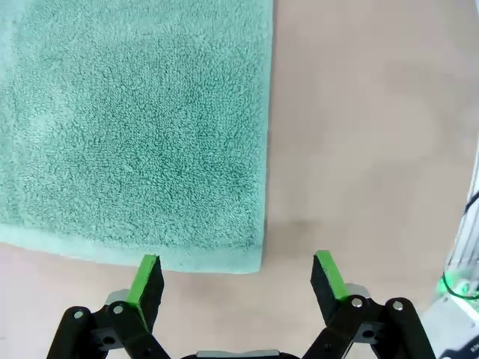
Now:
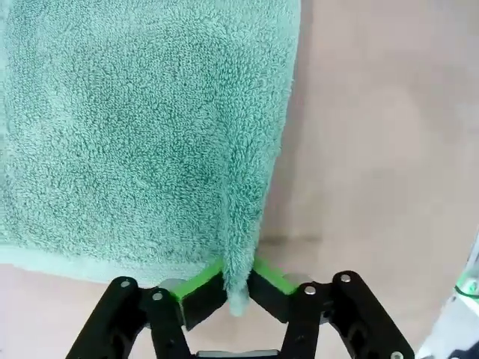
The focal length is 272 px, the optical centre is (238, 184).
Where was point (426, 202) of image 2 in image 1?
[411, 195]
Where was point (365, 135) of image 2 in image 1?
[354, 133]
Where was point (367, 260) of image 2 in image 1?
[356, 247]
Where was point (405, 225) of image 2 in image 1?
[391, 215]
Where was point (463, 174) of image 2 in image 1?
[447, 171]
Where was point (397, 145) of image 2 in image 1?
[383, 142]
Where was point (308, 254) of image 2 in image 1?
[302, 238]
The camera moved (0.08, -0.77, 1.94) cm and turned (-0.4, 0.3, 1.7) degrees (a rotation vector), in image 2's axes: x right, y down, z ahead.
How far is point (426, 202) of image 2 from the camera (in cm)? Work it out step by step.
Match in image 1: (411, 195)
Lens distortion: too large to triangulate
Depth by eye ≈ 13.5 cm
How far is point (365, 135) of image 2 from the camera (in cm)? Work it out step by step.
Match in image 1: (354, 133)
Lens distortion: too large to triangulate
Depth by eye ≈ 12.3 cm
